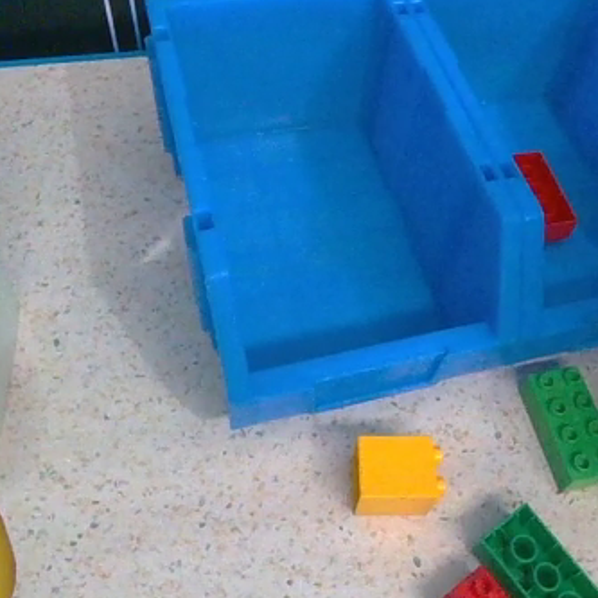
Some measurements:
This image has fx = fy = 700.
Q1. If something is placed just left of the green brick located at (532,566) in the picture, is it on the side of the green brick located at (532,566) that faces the yellow lego located at (397,467)?
A1. yes

Q2. From the camera's viewpoint, would 'go right of the yellow lego located at (397,467)' be a good hint for finding the green brick located at (532,566)?
A2. yes

Q3. If a printer prints this photo starting from its top edge, which of the yellow lego located at (397,467) or the green brick located at (532,566) gets printed first?
A3. the yellow lego

